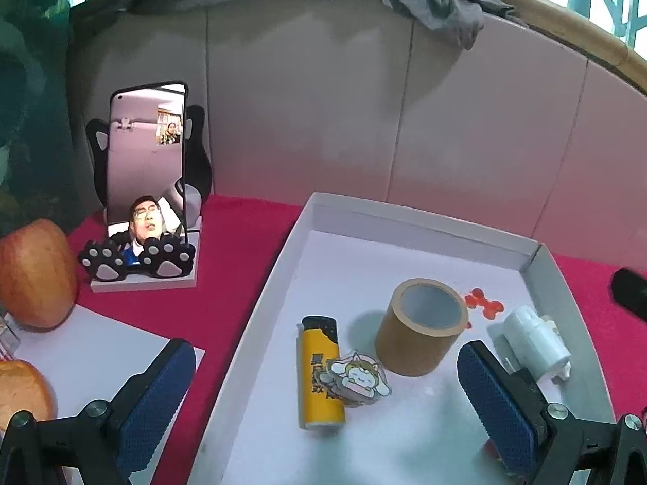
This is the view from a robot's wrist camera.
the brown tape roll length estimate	6.7 cm
